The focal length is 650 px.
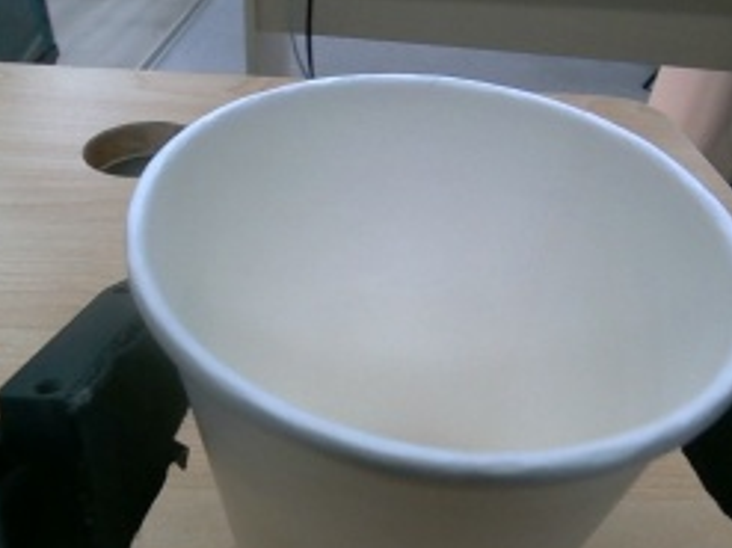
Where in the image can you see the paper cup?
(440, 362)

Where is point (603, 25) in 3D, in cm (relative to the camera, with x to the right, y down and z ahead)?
(50.9, -53.4, 137.2)

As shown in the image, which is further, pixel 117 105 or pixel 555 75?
pixel 555 75

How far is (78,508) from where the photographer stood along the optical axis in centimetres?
6.7

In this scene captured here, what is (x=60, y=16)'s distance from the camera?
242.6 cm

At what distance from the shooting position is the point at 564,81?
212.2cm

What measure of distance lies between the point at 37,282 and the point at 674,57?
4.988 ft

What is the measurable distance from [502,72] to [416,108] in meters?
2.184

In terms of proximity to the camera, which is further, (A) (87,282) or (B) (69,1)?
(B) (69,1)

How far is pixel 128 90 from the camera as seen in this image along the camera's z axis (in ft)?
1.032

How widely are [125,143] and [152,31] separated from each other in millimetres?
2347

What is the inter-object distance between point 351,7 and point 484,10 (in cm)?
28.2

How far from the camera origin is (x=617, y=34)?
1380mm

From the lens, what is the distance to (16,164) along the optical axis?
0.831 ft

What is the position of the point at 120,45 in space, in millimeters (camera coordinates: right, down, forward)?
(-848, -788, 2217)

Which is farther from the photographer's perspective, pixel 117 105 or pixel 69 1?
pixel 69 1

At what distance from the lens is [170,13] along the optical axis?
2538mm

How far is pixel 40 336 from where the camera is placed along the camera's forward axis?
0.181 metres
